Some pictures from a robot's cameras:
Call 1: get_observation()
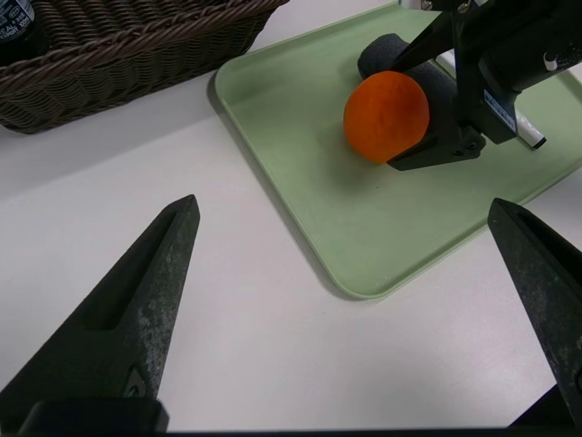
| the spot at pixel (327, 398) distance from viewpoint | 30 cm |
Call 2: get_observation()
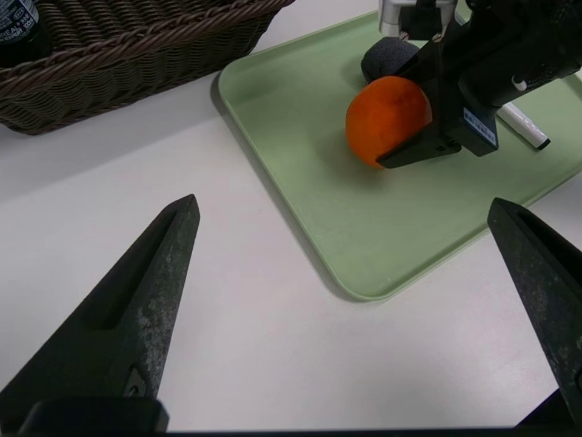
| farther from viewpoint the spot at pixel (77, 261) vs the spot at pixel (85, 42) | the spot at pixel (85, 42) |
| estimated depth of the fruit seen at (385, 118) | 32 cm |
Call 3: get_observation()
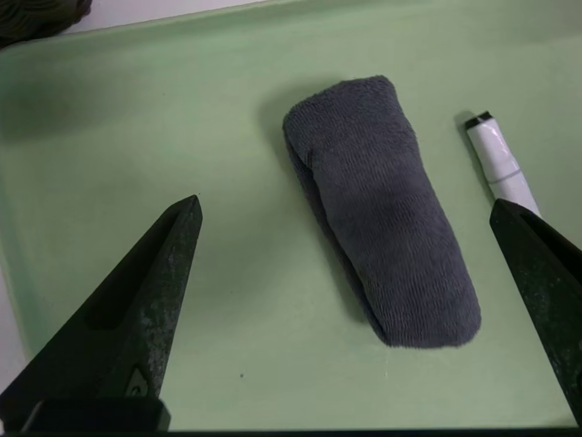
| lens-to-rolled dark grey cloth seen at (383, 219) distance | 16 cm |
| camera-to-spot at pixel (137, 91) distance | 20 cm |
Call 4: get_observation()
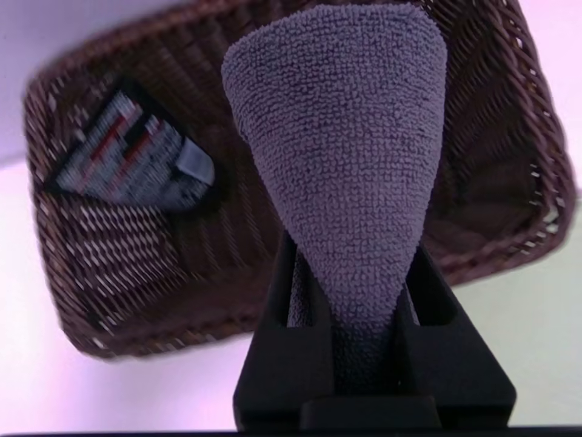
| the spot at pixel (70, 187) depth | 22 cm |
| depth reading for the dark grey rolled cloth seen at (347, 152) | 8 cm |
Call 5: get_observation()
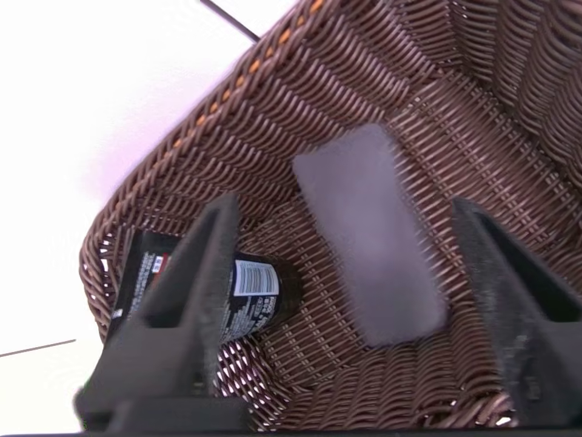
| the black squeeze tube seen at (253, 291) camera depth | 23 cm |
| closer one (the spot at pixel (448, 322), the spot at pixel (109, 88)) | the spot at pixel (109, 88) |
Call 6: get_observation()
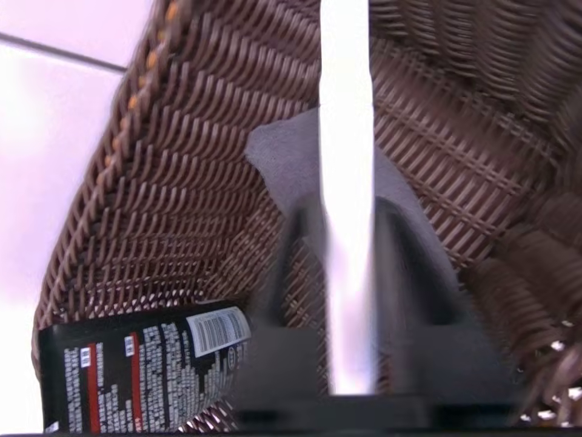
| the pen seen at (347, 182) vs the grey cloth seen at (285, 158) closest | the pen |
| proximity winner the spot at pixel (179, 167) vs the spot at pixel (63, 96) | the spot at pixel (63, 96) |
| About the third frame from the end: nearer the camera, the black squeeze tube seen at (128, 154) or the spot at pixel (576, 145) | the black squeeze tube seen at (128, 154) |
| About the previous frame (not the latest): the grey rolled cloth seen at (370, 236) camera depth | 25 cm |
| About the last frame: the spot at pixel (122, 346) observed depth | 17 cm |
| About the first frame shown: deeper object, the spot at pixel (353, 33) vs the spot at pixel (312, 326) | the spot at pixel (353, 33) |
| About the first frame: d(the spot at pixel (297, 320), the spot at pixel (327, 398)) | 6 cm |
